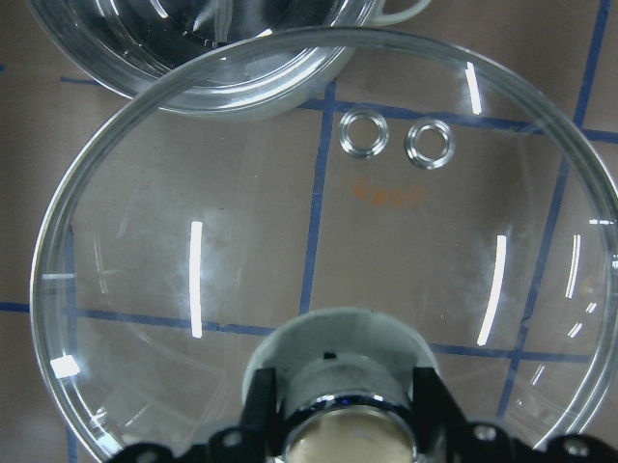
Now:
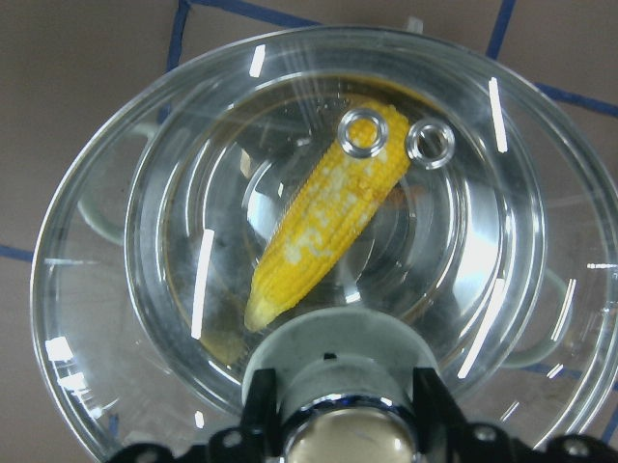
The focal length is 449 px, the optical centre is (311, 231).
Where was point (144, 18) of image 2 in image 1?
out of view
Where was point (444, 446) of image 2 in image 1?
on the gripper
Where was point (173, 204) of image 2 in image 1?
out of view
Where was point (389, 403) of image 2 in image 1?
moved
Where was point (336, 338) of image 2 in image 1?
moved
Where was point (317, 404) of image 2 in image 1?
moved
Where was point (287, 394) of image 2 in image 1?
moved
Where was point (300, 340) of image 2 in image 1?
moved
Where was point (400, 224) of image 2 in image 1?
out of view
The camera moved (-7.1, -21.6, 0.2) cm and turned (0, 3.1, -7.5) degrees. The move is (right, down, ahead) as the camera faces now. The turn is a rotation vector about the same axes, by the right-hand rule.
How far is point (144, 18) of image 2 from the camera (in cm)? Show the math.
In image 1: out of view, so can't triangulate
Depth ≈ 34.8 cm
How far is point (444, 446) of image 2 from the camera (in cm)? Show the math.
In image 1: it moves with the camera, so can't triangulate
Depth ≈ 11.9 cm
